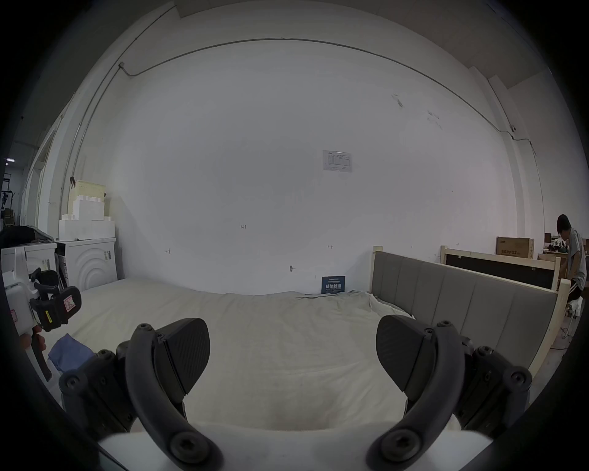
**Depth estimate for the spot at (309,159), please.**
118 cm

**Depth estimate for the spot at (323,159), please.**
119 cm

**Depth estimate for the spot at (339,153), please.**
120 cm

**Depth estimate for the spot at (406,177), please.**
124 cm

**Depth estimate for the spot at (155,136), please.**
109 cm

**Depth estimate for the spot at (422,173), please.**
124 cm

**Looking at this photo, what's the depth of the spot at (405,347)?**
6 cm

